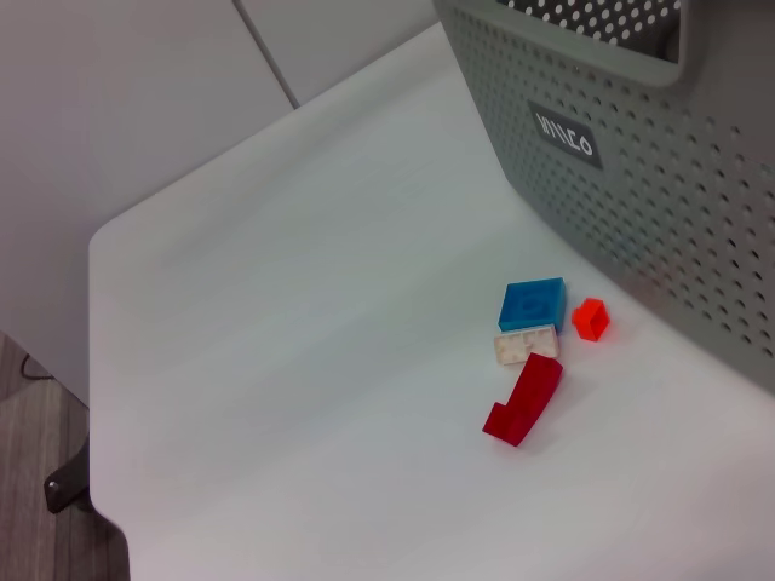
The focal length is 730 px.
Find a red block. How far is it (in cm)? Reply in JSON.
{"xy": [510, 423], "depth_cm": 34.9}
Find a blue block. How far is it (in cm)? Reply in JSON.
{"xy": [534, 303], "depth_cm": 39.6}
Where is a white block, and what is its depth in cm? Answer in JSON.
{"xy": [515, 345], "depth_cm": 38.5}
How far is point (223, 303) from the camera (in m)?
0.544
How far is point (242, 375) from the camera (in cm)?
47.4
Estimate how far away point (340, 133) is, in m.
0.660
